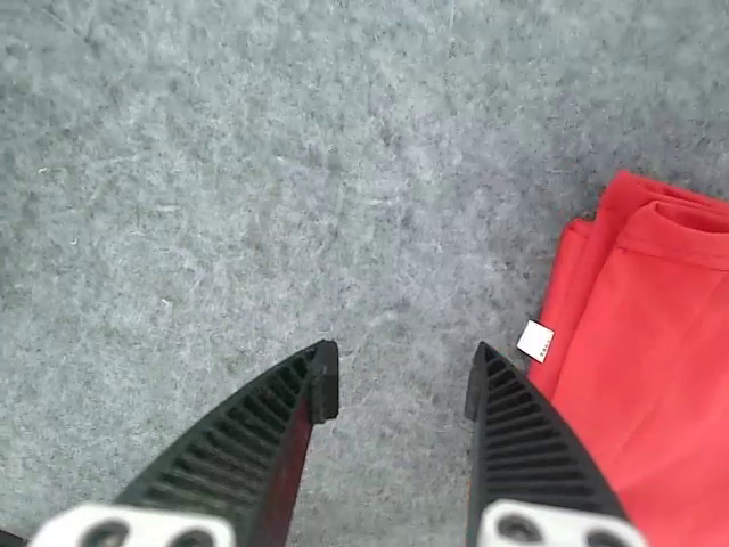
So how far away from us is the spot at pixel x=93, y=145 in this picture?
approx. 221 millimetres
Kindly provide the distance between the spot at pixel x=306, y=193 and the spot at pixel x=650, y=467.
approx. 204 millimetres
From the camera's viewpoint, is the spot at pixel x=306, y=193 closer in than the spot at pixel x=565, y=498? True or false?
false
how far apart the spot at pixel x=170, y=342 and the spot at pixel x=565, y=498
approx. 209 millimetres
